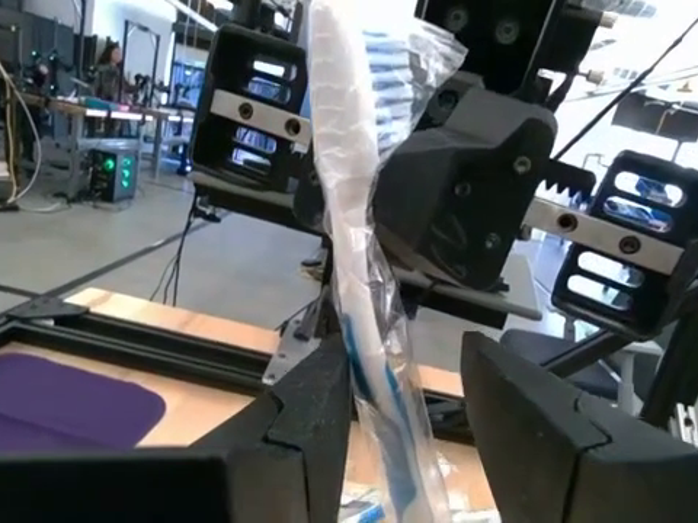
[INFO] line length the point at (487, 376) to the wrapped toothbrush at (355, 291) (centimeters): 3.0
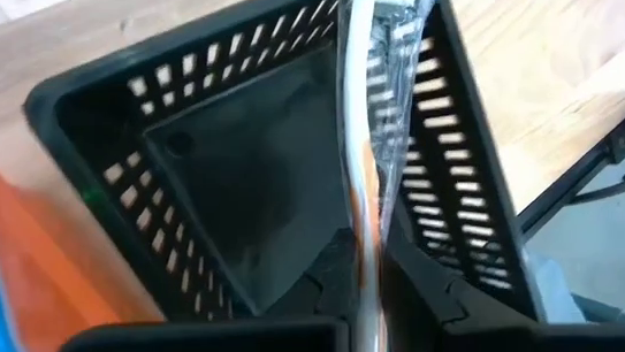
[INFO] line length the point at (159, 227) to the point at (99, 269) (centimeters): 4.5
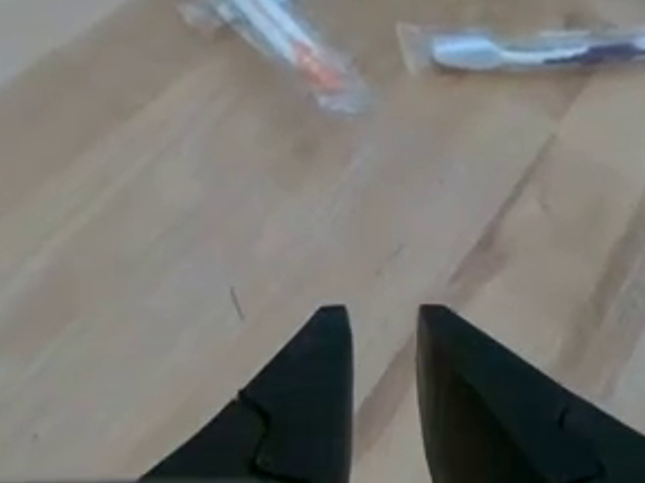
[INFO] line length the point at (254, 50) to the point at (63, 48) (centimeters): 8.1
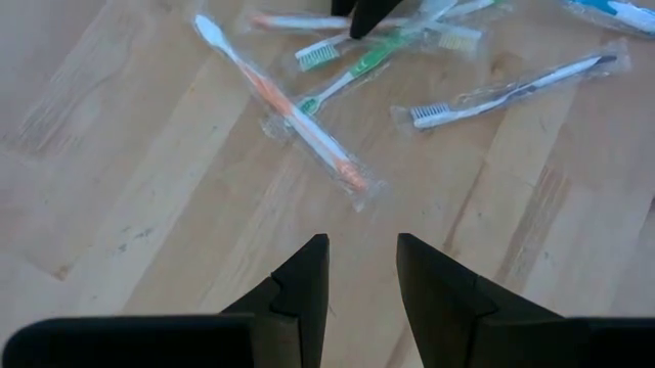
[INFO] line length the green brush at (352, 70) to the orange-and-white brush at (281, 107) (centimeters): 6.5
